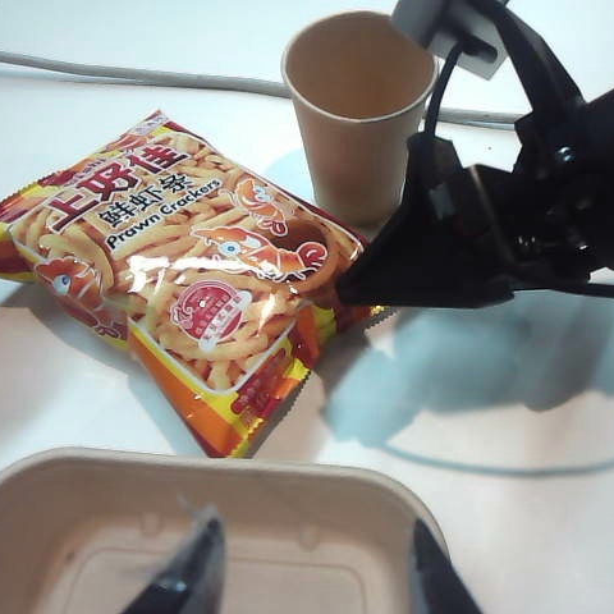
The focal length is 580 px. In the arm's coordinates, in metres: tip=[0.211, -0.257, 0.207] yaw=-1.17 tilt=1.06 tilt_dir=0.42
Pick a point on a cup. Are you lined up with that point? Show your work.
Cup: at (358, 109)
Spot straight below the gripper: below the image
Error right in the image: about -0.005 m
Error up in the image: about 0.243 m
Image right, in the arm's axes = (cos(yaw), sin(yaw)) = (cos(-1.17), sin(-1.17)) = (0.390, -0.921)
Image up, in the arm's axes = (-sin(yaw), cos(yaw)) = (0.921, 0.390)
Move = error right * image right + error up * image up = -0.005 * (0.390, -0.921) + 0.243 * (0.921, 0.390) = (0.222, 0.099) m
Target = tip + move = (0.211, -0.257) + (0.222, 0.099) = (0.433, -0.158) m
Length of the move = sqrt(0.222^2 + 0.099^2) = 0.243 m
Lined up (within 0.02 m)? 0.243 >= 0.02, so no
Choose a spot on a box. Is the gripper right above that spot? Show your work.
Box: at (104, 537)
Spot straight below the gripper: below the image
Error right in the image: about -0.113 m
Error up in the image: about 0.031 m
Image right, in the arm's axes = (cos(yaw), sin(yaw)) = (cos(-1.17), sin(-1.17)) = (0.390, -0.921)
Image up, in the arm's axes = (-sin(yaw), cos(yaw)) = (0.921, 0.390)
Move = error right * image right + error up * image up = -0.113 * (0.390, -0.921) + 0.031 * (0.921, 0.390) = (-0.016, 0.116) m
Target = tip + move = (0.211, -0.257) + (-0.016, 0.116) = (0.195, -0.141) m
Length of the move = sqrt((-0.016)^2 + 0.116^2) = 0.117 m
Lined up (within 0.02 m)? 0.117 >= 0.02, so no
